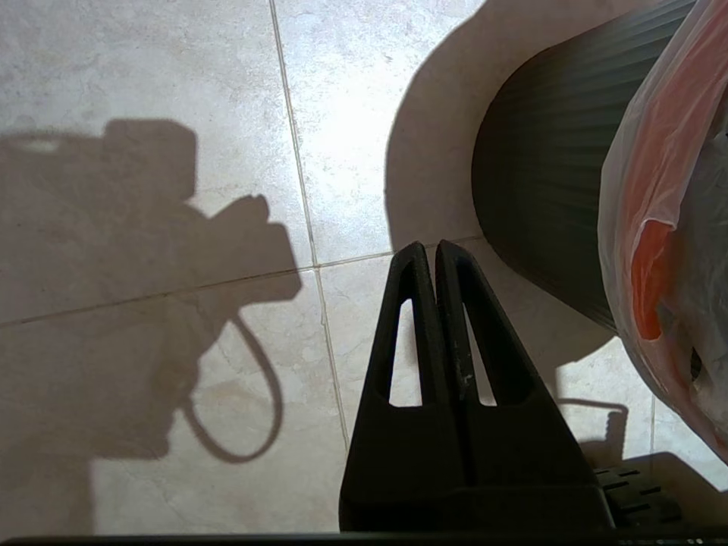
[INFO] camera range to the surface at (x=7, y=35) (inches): 11
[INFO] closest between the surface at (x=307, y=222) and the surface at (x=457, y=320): surface at (x=457, y=320)
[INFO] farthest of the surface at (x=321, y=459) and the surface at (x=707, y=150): surface at (x=321, y=459)
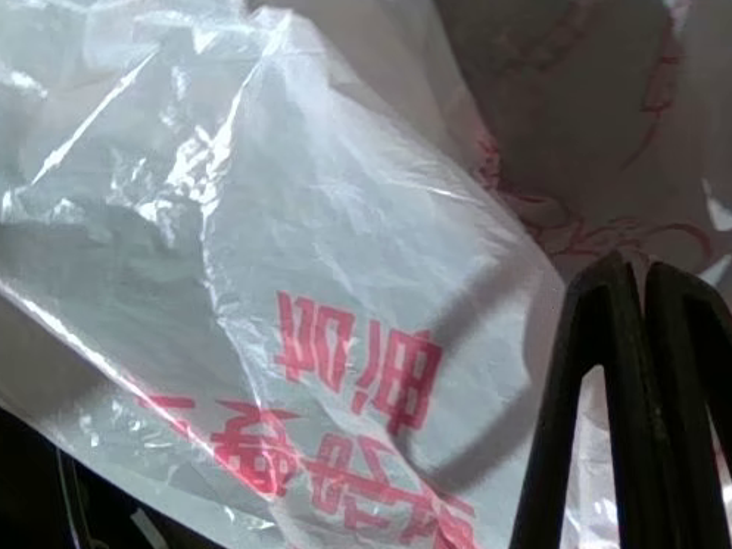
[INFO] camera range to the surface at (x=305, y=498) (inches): 8
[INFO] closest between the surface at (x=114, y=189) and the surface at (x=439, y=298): surface at (x=439, y=298)
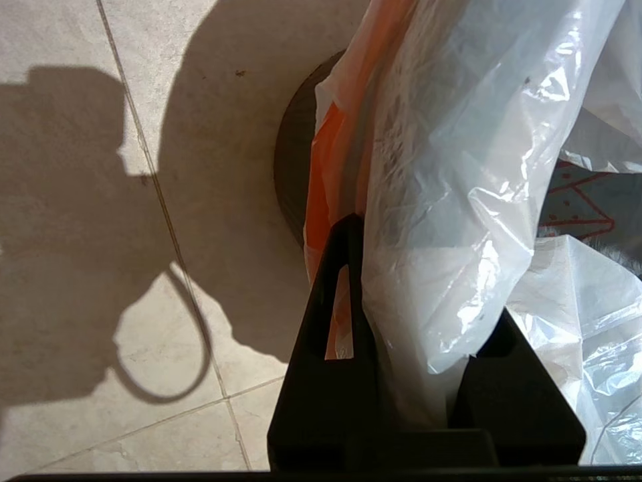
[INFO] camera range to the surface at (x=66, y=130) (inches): 12
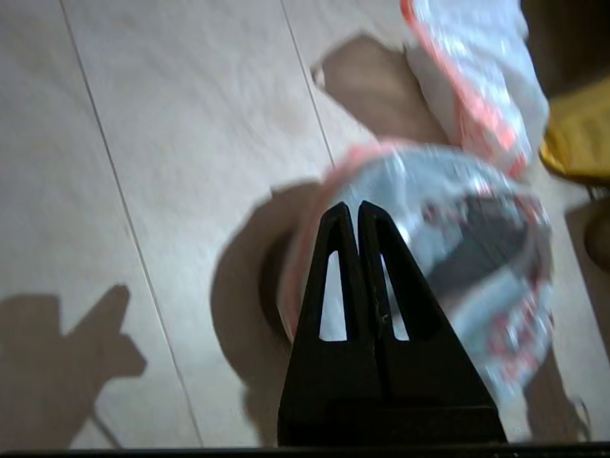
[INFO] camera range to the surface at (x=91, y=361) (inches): 19
